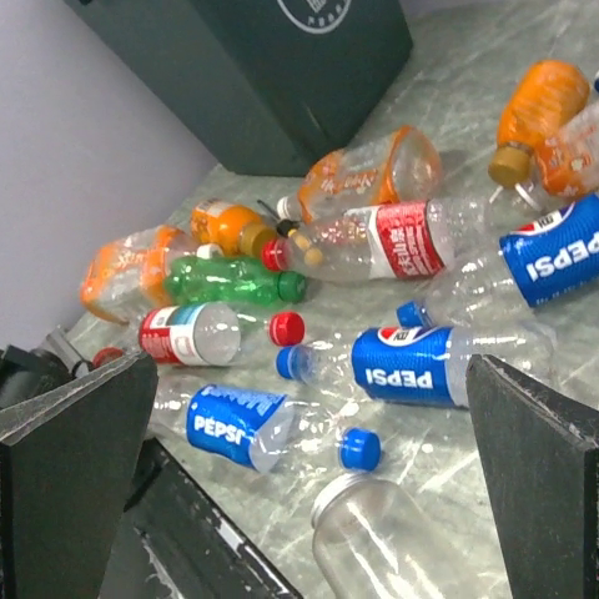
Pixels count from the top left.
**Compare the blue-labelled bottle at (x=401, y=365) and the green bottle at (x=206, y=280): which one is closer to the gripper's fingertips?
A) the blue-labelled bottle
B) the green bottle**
A)

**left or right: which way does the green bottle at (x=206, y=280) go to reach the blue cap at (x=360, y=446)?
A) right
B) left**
A)

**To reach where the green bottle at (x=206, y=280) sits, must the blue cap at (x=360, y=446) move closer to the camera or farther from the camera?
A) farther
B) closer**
A)

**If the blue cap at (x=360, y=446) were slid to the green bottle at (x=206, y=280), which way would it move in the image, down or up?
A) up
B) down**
A)

